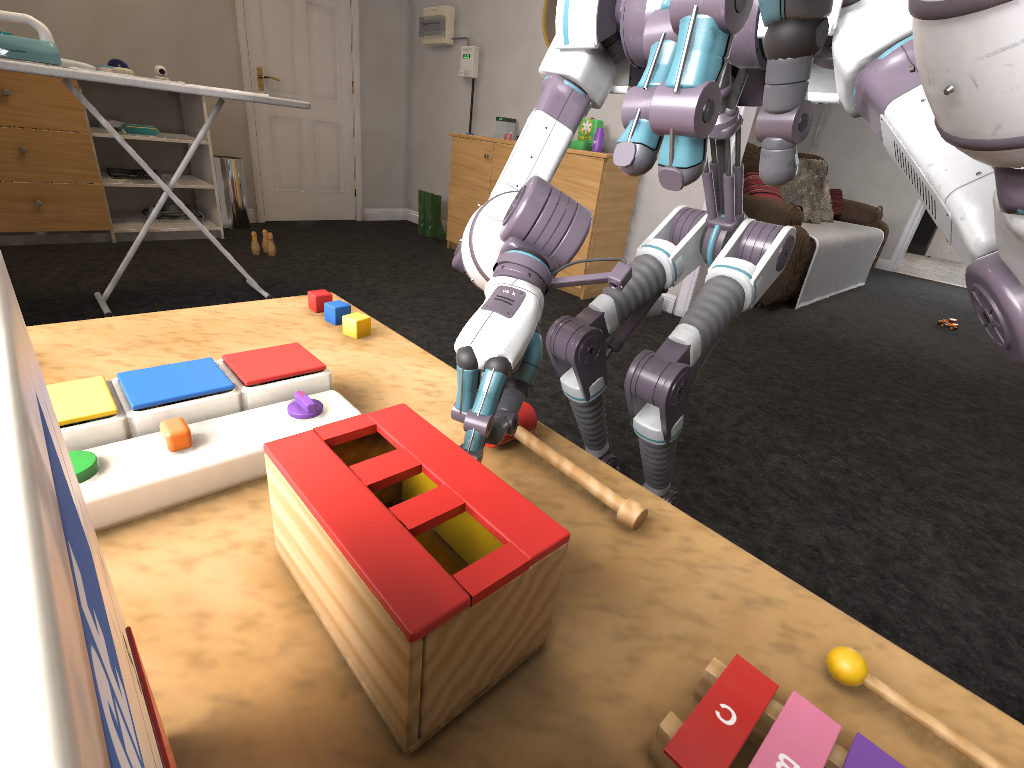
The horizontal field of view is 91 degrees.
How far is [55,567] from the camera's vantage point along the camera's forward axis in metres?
0.063

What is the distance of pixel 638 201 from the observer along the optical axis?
3.039 m

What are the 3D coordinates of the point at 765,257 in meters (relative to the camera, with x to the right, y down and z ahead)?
(0.523, -0.261, 1.033)

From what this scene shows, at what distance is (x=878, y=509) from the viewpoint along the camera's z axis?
1.461 meters

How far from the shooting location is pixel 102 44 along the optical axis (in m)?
3.031

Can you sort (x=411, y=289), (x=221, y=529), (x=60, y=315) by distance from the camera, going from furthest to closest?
(x=411, y=289) > (x=60, y=315) > (x=221, y=529)

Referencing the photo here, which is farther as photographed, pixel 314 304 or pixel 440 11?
pixel 440 11

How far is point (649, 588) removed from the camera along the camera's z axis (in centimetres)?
42.6

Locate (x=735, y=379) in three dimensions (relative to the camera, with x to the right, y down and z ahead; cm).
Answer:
(99.1, -2.0, 221.9)

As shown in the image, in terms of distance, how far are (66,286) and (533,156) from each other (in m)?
2.488

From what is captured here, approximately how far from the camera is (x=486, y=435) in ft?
1.473

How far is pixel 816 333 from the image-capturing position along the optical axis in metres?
3.006

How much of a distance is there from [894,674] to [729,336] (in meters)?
2.595

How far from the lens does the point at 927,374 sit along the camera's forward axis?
8.441 ft

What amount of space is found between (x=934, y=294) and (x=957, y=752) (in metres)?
5.622

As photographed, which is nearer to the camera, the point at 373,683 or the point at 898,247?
the point at 373,683

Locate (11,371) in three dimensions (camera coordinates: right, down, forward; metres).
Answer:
(-0.094, -0.002, 0.094)

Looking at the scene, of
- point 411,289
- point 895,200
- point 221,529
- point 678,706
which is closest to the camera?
point 678,706

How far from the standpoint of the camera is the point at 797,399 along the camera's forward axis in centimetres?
210.1

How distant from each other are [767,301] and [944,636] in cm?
259.4

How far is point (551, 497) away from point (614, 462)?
889mm

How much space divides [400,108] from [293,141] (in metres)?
1.016

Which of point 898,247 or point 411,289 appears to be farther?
point 898,247
